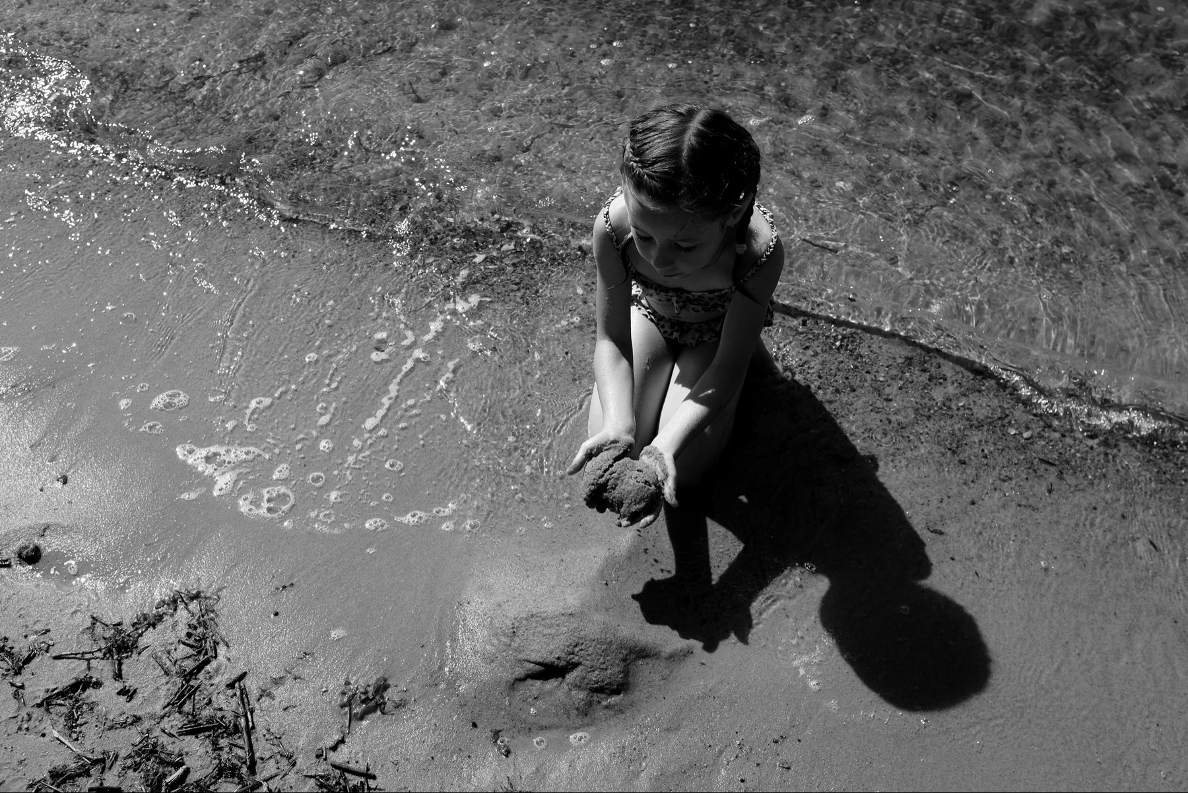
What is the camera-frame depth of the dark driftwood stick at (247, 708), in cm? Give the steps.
Edges: (238, 682), (254, 728)
True span across the line of sight ≈ 14.1 cm
Apparent span = √((254 − 238)² + (728 − 682)²) = 49 px
Focal length ≈ 890 px
Distance = focal length × true span ÷ apparent span = 890 × 14.1 ÷ 49 = 256.1 cm
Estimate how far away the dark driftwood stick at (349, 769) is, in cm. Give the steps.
Edges: (330, 765), (376, 776)
True span across the line of sight ≈ 13.1 cm
Apparent span = √((376 − 330)² + (776 − 765)²) = 47 px
Distance = focal length × true span ÷ apparent span = 890 × 13.1 ÷ 47 = 248.1 cm
